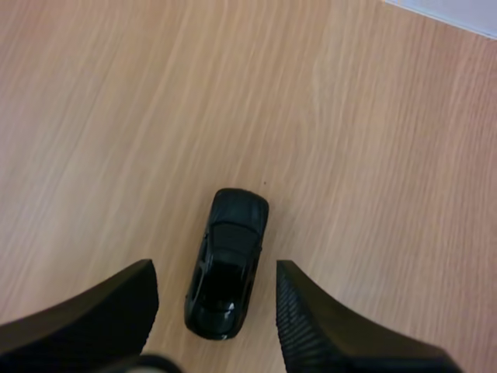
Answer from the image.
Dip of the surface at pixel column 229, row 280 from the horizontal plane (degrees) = 22°
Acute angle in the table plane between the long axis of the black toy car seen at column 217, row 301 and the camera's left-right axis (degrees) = 76°
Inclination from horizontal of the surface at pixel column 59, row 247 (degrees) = 0°
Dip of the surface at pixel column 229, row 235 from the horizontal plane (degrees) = 26°
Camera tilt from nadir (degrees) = 9°
